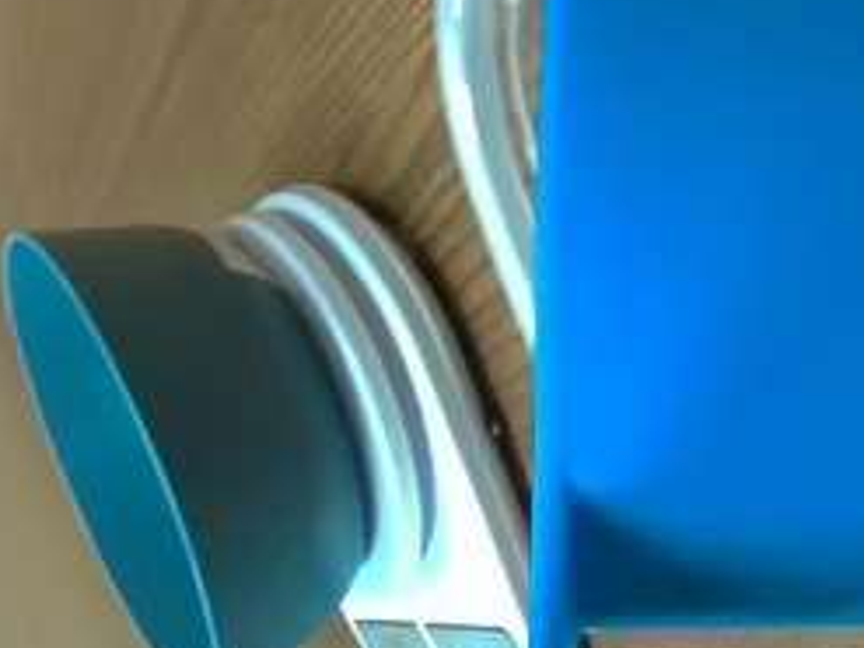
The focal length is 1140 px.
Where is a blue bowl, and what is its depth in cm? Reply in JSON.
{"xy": [176, 373], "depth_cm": 30.9}
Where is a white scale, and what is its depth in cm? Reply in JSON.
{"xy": [442, 586], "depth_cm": 38.4}
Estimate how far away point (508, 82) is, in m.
0.180
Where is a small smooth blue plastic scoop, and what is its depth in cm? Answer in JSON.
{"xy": [851, 124], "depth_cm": 8.3}
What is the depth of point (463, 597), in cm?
37.6
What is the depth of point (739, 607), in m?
0.089
